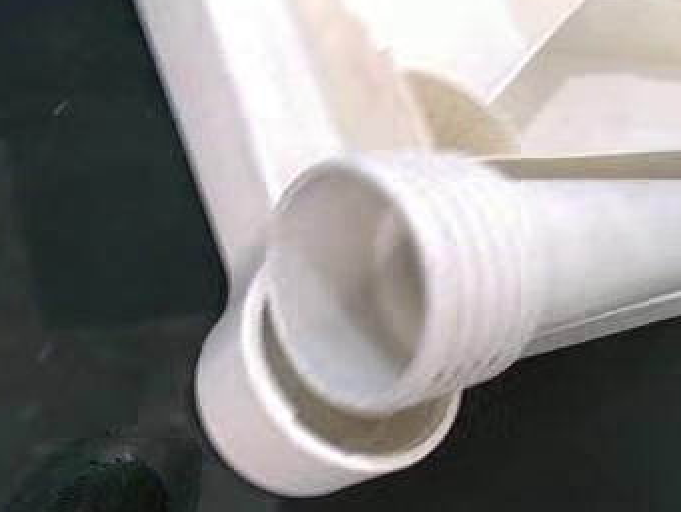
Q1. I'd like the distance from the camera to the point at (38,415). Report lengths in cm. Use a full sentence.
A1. The point at (38,415) lies at roughly 16 centimeters from the camera.

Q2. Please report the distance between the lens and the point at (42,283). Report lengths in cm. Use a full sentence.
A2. The range from the camera to the point at (42,283) is 17 centimeters.

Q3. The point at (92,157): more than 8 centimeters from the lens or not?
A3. Yes.

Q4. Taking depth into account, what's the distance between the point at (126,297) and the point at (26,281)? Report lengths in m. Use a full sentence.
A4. The distance of the point at (126,297) from the point at (26,281) is about 0.02 meters.

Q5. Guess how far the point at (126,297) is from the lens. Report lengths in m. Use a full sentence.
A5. From the lens, the point at (126,297) is about 0.18 meters away.

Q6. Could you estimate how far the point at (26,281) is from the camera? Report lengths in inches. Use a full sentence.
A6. Relative to the camera, the point at (26,281) sits at a depth of 7 inches.

